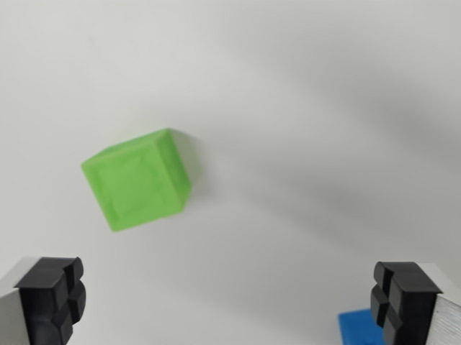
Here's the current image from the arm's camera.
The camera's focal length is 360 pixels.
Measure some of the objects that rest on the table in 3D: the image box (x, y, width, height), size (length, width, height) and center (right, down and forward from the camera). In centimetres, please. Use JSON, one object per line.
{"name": "green cube", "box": [81, 129, 110, 102], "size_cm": [5.7, 5.7, 5.1], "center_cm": [-6.6, 0.2, 27.8]}

